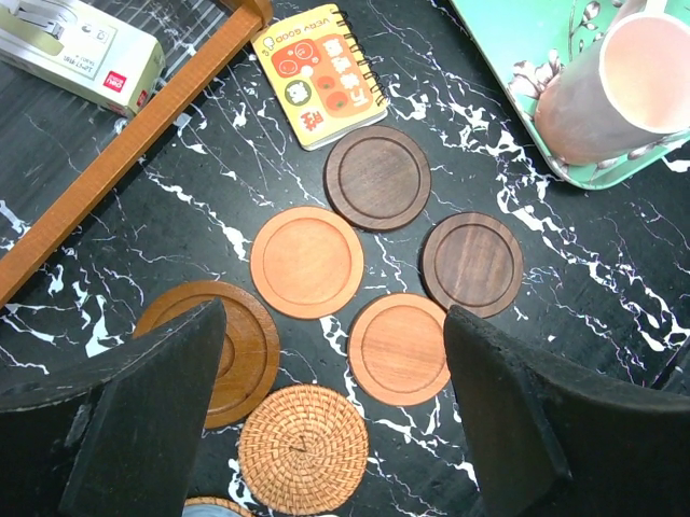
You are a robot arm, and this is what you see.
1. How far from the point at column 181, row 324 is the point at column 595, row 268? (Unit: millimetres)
~372 mm
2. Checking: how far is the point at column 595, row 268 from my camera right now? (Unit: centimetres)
~37.1 cm
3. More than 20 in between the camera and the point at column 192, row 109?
no
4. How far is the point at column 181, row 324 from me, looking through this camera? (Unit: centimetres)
~11.8 cm
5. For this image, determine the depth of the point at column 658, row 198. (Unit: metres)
~0.385 m
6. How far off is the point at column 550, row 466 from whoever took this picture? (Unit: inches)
~2.9 in
